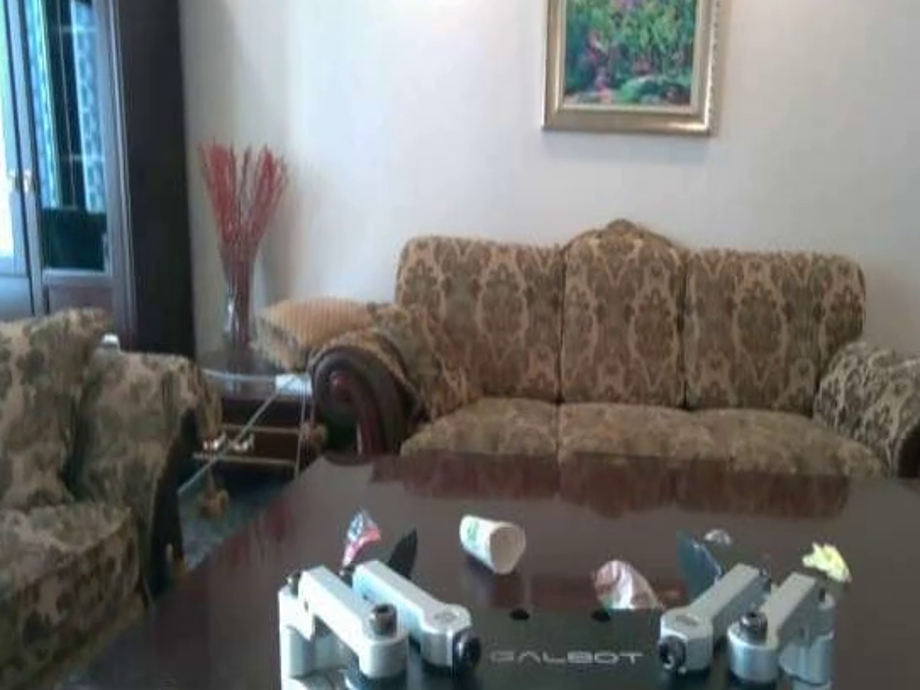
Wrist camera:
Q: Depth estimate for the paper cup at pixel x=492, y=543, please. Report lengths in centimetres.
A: It's roughly 90.7 cm from the lens.
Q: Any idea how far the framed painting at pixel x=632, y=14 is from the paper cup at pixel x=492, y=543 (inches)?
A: About 89.0 in, straight-line.
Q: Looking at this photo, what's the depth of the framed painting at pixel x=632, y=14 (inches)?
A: Maybe 100.6 in.
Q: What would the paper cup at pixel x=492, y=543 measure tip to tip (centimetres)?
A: Looks like 12.1 cm.
